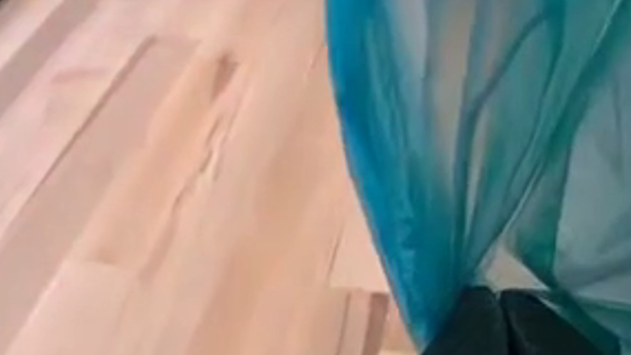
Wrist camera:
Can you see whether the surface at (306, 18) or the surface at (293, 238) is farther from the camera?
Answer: The surface at (306, 18).
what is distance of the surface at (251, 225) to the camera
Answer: 39.6 cm.
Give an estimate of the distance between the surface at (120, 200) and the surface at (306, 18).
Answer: 19.4 cm.
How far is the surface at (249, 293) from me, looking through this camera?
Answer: 36.3 cm.
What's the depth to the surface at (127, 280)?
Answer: 38.3 cm.
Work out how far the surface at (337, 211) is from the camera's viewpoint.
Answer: 39.2 cm.
